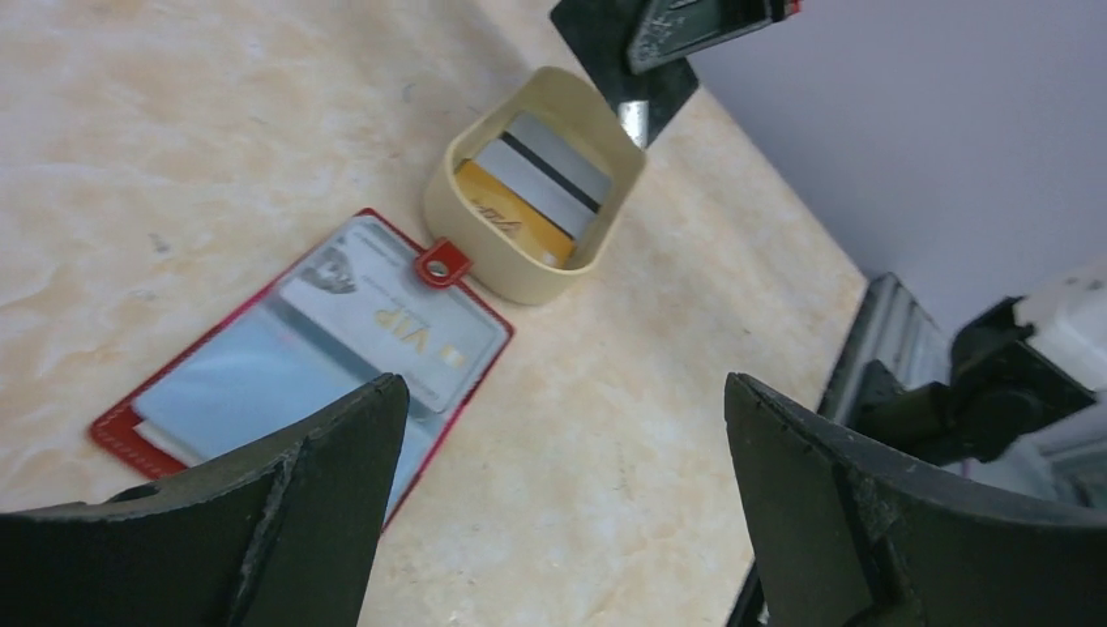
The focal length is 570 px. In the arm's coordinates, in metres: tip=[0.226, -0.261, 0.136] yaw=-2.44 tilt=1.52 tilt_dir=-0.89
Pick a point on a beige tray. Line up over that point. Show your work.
Beige tray: at (563, 101)
Spot straight below the gripper: (407, 516)
Error right in the image ≈ 0.053 m
Error up in the image ≈ 0.300 m
Image right, in the arm's axes = (cos(yaw), sin(yaw)) = (cos(-2.44), sin(-2.44)) = (-0.764, -0.645)
Image up, in the arm's axes = (-sin(yaw), cos(yaw)) = (0.645, -0.764)
Move = error right * image right + error up * image up = 0.053 * (-0.764, -0.645) + 0.300 * (0.645, -0.764) = (0.153, -0.263) m
New position = tip + move = (0.226, -0.261) + (0.153, -0.263) = (0.379, -0.524) m
Length of the move = sqrt(0.153^2 + (-0.263)^2) = 0.304 m
Lined up before moving (within 0.02 m)? 0.304 >= 0.02, so no
